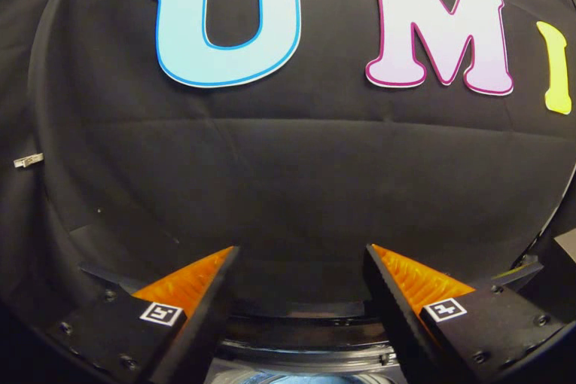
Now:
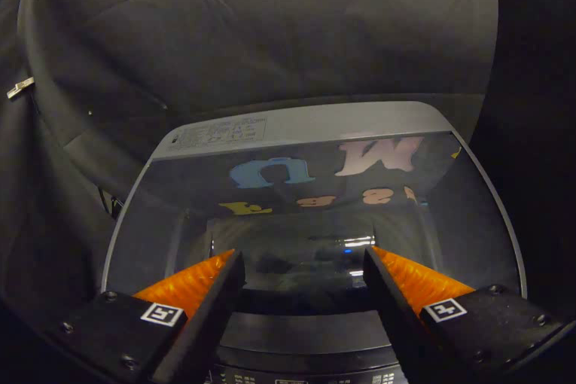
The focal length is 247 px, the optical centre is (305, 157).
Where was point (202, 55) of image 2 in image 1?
[219, 212]
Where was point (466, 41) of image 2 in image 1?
[491, 204]
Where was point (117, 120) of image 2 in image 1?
[124, 234]
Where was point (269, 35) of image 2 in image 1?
[293, 207]
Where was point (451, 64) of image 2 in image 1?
[470, 229]
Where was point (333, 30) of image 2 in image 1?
[361, 208]
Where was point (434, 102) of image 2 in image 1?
[446, 263]
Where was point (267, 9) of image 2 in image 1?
[295, 180]
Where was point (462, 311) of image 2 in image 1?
on the gripper
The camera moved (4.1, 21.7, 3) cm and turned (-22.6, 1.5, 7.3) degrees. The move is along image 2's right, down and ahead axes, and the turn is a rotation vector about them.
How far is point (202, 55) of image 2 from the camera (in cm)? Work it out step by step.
Same point in image 1: (219, 212)
Lens distortion: too large to triangulate
Estimated depth ≈ 46.9 cm
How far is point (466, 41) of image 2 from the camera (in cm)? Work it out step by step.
Same point in image 1: (491, 204)
Lens distortion: too large to triangulate
Estimated depth ≈ 45.0 cm
